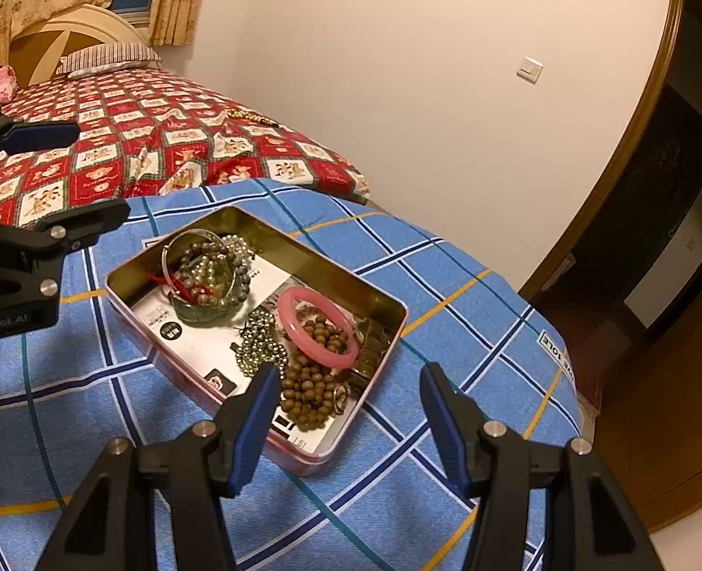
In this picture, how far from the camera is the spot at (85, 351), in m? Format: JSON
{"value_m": 0.166}
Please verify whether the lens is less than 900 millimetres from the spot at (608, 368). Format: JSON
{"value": false}
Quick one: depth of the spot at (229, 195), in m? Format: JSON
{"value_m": 0.343}
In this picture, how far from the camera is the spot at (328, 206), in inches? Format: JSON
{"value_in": 15.3}
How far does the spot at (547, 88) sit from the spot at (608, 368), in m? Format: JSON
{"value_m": 1.939}
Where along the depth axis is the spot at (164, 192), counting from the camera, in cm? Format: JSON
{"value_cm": 33.8}
